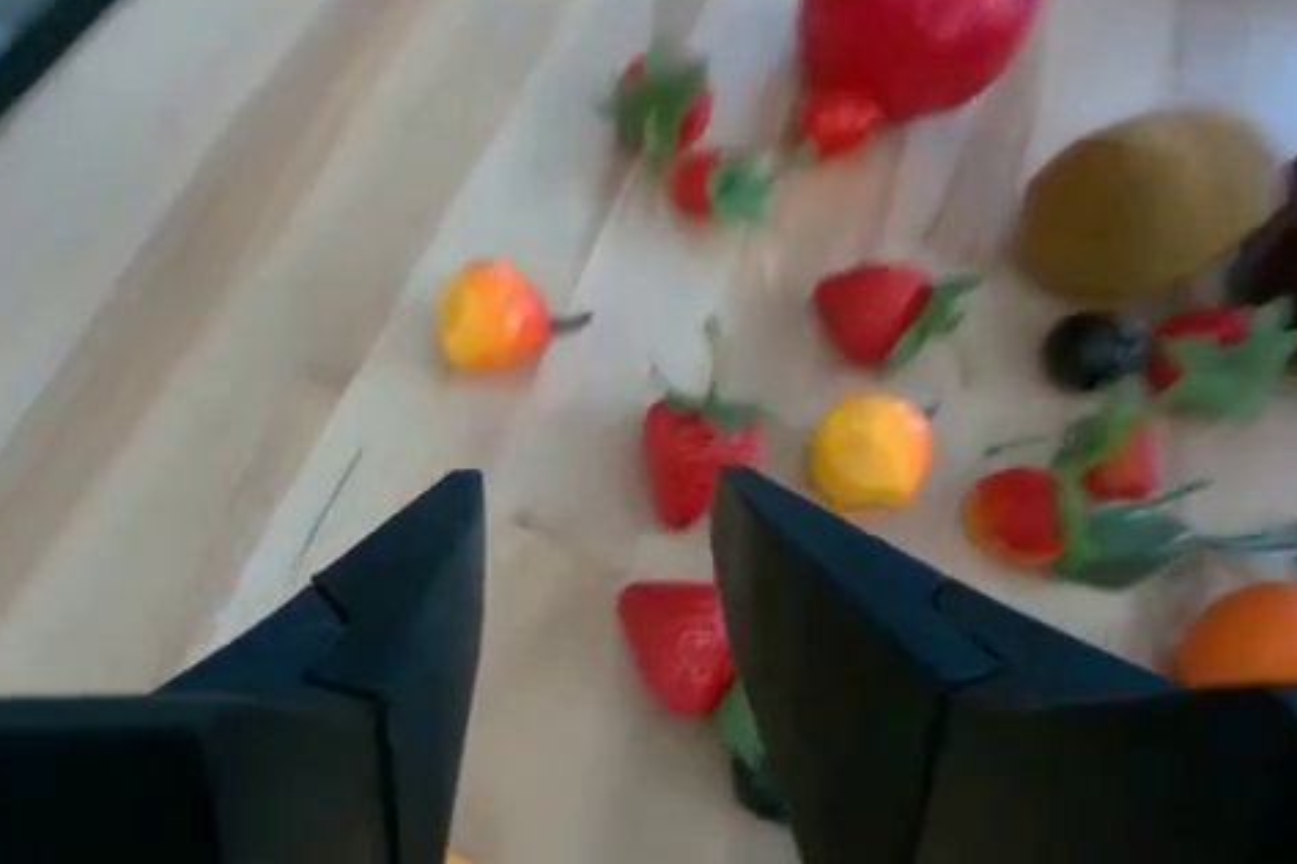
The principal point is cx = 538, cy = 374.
Input: Suppose the camera sits at the origin with axes x right, y down, z forward. Where, in metres, is the brown kiwi?
Output: (0.179, -0.050, 0.255)
